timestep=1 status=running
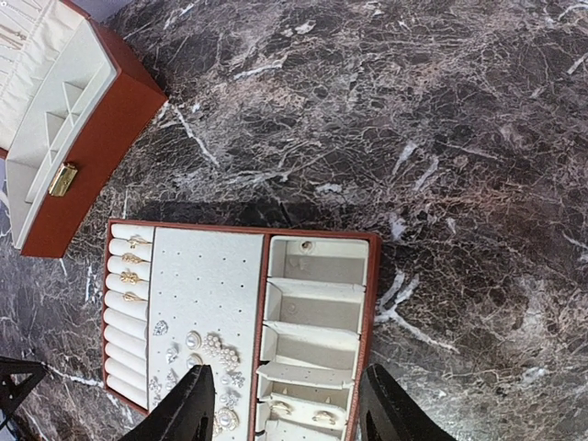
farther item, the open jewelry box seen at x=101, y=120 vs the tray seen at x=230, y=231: the open jewelry box
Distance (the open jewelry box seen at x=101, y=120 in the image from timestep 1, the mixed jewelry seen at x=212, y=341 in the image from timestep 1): 202mm
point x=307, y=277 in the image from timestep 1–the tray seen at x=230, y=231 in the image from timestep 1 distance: 53mm
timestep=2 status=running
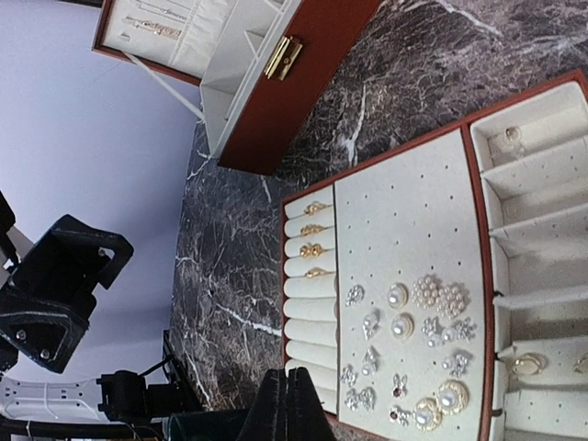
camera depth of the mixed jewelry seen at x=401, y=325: 135mm
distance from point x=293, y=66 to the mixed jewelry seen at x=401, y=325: 199mm
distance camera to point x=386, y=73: 193mm
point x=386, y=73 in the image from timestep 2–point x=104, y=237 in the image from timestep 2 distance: 216mm
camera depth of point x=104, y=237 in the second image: 176mm
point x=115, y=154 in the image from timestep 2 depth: 580mm
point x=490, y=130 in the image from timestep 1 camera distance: 151mm
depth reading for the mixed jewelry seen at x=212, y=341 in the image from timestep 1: 178mm
